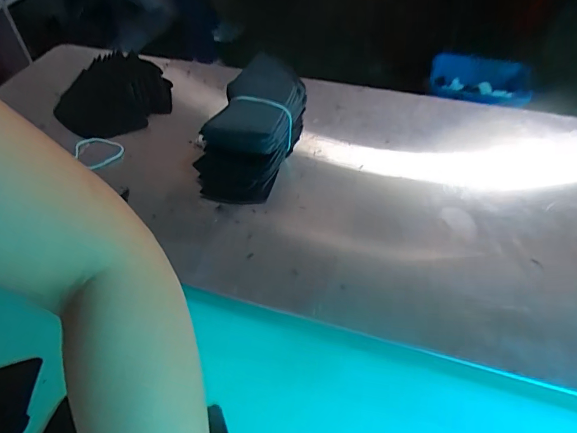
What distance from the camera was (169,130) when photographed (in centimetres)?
53.6

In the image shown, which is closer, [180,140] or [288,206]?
[288,206]

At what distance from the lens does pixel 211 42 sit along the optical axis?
2384mm

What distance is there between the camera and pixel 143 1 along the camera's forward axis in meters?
2.349

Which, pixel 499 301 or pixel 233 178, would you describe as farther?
pixel 233 178

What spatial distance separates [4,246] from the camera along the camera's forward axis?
25.1cm

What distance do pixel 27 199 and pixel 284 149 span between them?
0.271 meters

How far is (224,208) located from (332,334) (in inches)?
6.71

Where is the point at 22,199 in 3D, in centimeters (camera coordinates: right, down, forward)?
(-15.2, -1.0, 25.1)

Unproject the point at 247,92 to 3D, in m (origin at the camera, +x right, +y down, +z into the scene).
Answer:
(-0.043, -0.132, 0.467)

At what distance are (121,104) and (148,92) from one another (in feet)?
0.120

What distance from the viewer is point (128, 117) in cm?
55.1

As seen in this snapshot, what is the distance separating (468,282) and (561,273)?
0.086m

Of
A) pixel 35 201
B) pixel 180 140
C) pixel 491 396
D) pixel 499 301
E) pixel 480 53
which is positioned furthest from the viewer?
pixel 480 53

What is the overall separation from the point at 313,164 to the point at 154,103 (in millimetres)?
219

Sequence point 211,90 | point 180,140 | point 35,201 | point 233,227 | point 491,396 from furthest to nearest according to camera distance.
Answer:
1. point 211,90
2. point 180,140
3. point 233,227
4. point 491,396
5. point 35,201

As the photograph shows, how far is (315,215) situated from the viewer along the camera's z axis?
17.38 inches

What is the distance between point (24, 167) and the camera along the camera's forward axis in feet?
0.818

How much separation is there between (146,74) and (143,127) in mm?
81

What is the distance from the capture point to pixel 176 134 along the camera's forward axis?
1.742 ft

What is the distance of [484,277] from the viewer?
38.7 centimetres

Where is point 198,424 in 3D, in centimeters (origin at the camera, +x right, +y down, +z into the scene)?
(-4.9, 11.4, 24.0)

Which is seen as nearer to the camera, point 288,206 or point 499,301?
point 499,301
